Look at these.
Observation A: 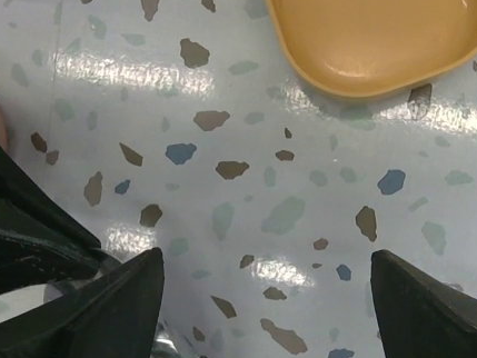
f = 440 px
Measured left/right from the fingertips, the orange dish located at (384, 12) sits sixty-one millimetres to the right.
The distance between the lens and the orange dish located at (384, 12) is two hundred twenty-nine millimetres.
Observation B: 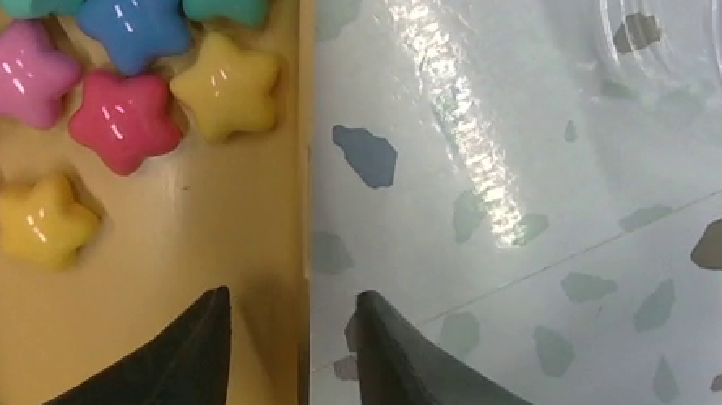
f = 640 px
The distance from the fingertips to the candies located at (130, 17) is seventy-two millimetres.
